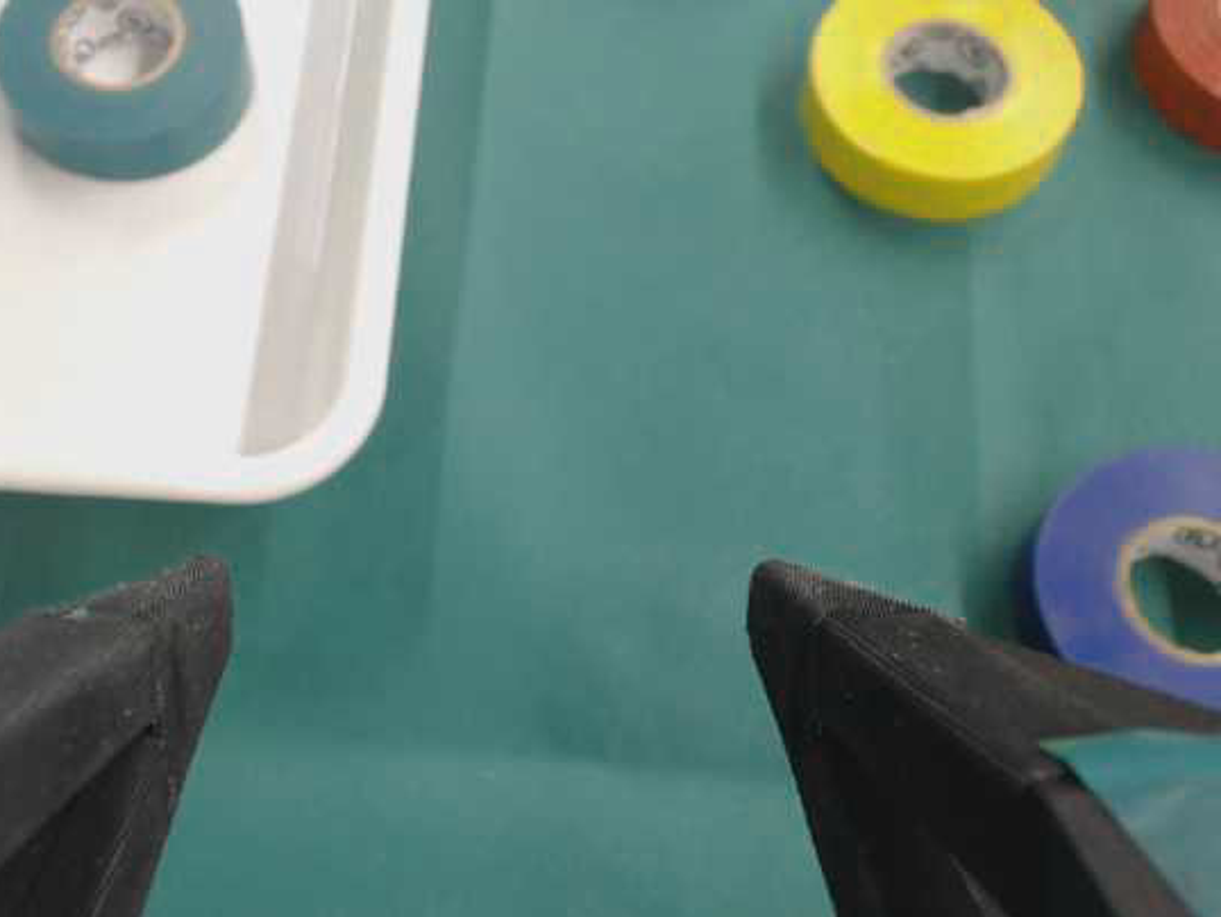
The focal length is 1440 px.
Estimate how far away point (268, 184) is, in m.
0.403
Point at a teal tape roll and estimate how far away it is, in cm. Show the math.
Position in the image: (123, 89)
Edge pixels: (3, 89), (250, 89)
Size in the image = 250 - 3 = 247 px
Physical size: about 6.7 cm
Depth = focal length * physical size / size in the image = 1440 * 6.7 / 247 = 39.1 cm
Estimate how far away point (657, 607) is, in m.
0.356
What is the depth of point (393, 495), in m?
0.368
